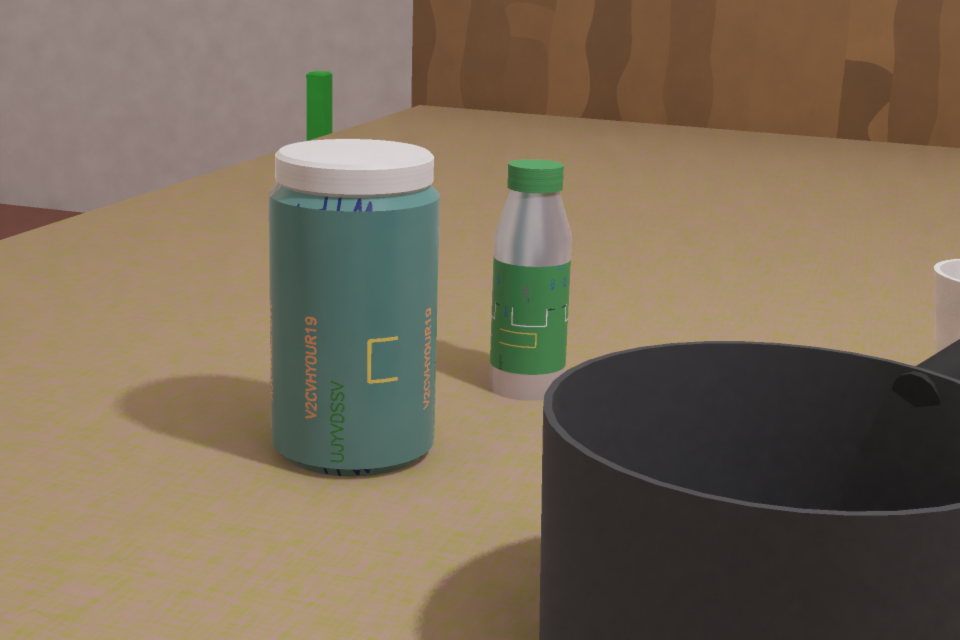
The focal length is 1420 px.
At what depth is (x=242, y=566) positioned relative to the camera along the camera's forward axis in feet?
1.894

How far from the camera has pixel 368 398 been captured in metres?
0.654

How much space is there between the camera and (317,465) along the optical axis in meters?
0.665

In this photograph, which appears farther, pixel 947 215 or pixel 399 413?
pixel 947 215

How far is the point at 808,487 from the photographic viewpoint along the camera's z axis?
22.86 inches

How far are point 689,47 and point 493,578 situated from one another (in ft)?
4.211

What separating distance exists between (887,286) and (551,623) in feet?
2.068

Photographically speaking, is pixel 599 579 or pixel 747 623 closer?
pixel 747 623

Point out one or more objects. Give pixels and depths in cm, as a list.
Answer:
- jar [353, 305]: 64.1 cm

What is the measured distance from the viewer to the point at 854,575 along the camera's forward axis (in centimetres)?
41.7

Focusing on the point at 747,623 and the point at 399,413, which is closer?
the point at 747,623

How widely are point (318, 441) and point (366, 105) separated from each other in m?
3.784

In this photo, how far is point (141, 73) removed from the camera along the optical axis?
458.4 centimetres

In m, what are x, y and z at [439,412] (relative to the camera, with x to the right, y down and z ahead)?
(-0.022, 0.049, 0.758)

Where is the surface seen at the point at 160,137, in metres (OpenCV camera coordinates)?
(-1.040, -0.594, 4.623)

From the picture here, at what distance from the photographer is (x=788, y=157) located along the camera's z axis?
157.7cm

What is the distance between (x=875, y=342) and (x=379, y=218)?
409 millimetres

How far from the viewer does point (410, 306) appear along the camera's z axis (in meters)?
0.653
